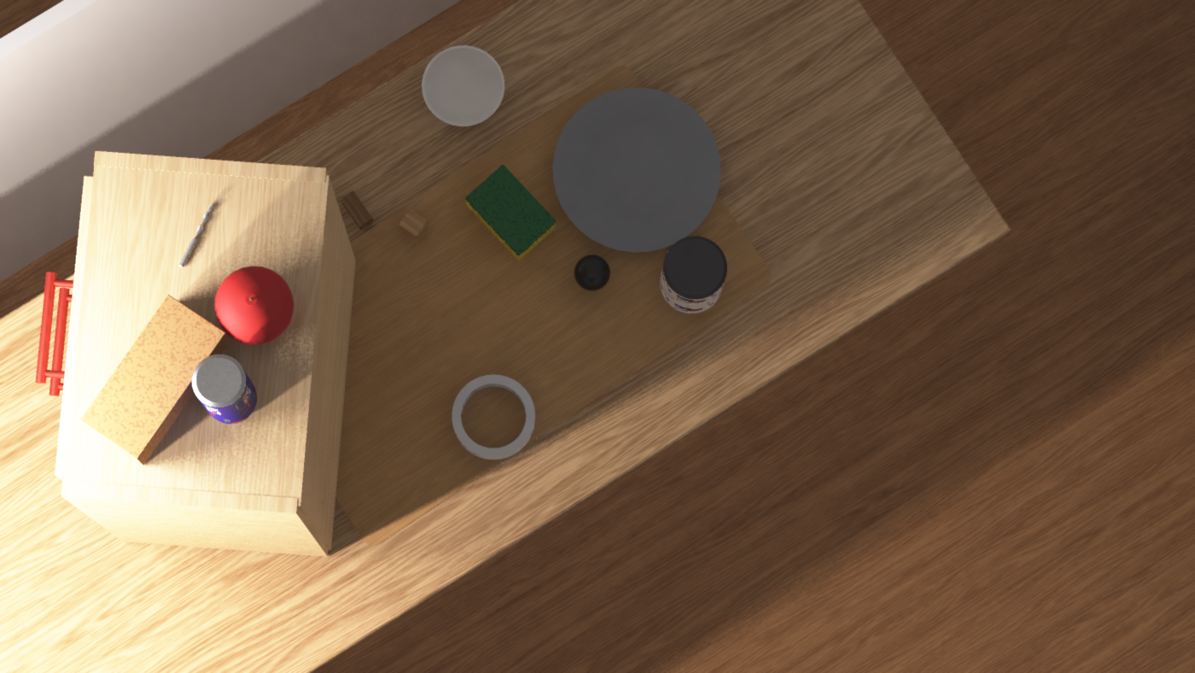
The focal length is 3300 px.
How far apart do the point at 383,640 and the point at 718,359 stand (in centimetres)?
93.2

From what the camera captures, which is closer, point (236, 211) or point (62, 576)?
point (236, 211)

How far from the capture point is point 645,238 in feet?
12.790

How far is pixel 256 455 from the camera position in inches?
132.55

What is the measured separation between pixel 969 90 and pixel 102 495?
1810mm

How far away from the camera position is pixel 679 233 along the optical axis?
3897 millimetres

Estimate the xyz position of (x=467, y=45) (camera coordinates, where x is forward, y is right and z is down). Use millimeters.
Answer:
(3922, -155, -345)

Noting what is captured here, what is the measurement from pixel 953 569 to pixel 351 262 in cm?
120.1

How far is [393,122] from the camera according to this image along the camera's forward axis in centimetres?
393.2

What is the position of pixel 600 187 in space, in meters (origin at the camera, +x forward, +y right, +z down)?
(3.917, 0.004, -0.177)

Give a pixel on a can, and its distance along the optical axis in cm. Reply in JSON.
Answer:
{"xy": [693, 274], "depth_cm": 379.4}

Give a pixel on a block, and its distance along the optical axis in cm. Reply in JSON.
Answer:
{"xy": [357, 210], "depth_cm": 389.3}

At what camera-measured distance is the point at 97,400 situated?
10.889 ft

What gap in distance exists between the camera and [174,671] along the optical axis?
12.556 ft

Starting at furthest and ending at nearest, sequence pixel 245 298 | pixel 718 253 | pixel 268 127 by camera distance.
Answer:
pixel 268 127
pixel 718 253
pixel 245 298

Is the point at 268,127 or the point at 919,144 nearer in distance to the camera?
the point at 919,144

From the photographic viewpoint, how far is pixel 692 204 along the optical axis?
390.7 centimetres

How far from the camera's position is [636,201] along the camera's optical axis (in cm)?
391.5

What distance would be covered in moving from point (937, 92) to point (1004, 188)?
168mm
